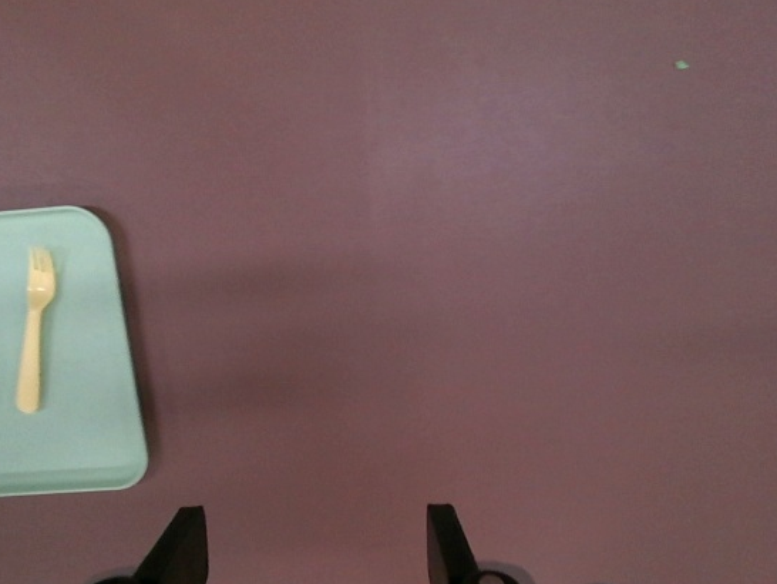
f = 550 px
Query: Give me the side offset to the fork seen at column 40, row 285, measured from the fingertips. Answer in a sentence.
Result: The horizontal offset in the image from the tool tip to the fork seen at column 40, row 285 is 26.3cm left.
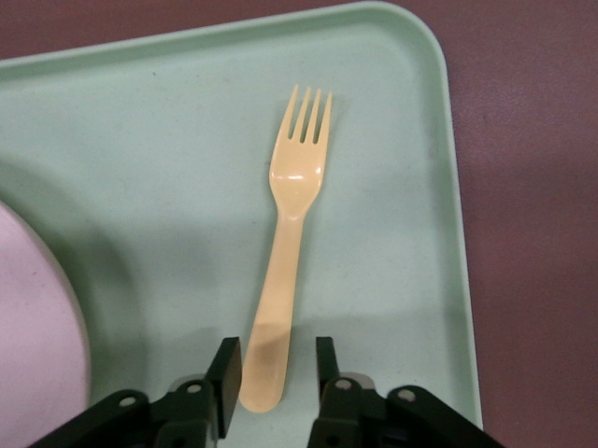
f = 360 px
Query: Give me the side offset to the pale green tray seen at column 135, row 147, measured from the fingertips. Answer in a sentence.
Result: The horizontal offset in the image from the tool tip to the pale green tray seen at column 135, row 147 is 6.9cm left.
